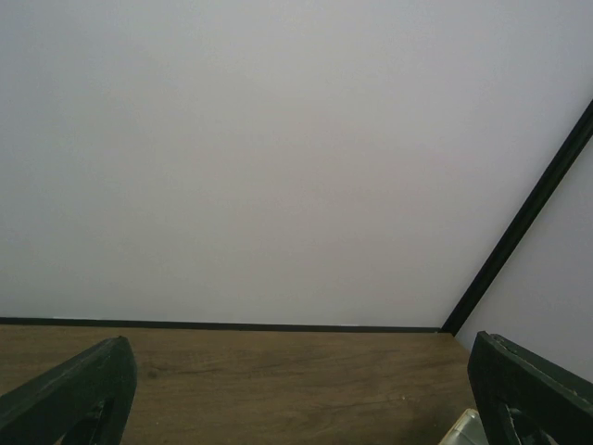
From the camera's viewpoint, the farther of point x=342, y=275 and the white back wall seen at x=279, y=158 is point x=342, y=275.
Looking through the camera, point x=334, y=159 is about 23.5 inches away.
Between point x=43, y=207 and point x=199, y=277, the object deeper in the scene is point x=199, y=277.
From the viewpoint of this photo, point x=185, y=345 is 22.7 inches away.
